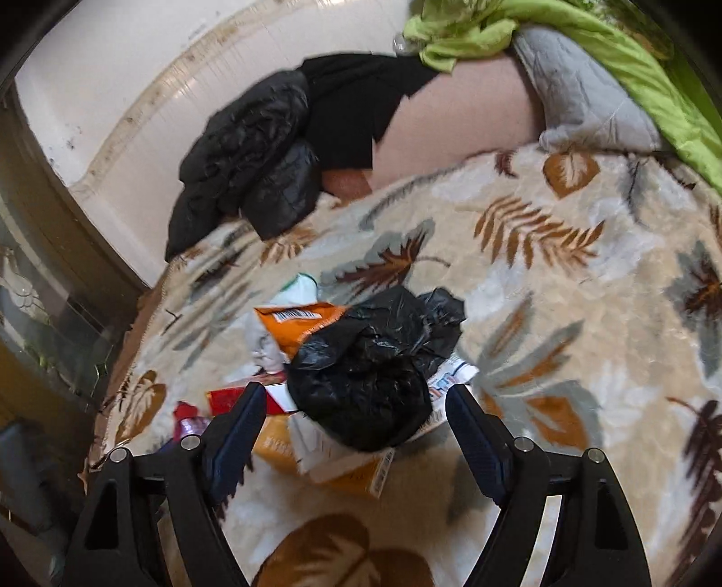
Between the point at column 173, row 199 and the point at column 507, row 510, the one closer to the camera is the point at column 507, row 510.
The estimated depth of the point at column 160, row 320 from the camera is 18in.
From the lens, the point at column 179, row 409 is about 7in away.
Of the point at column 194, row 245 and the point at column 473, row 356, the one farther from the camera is the point at column 194, row 245.
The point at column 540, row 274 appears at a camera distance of 8in.
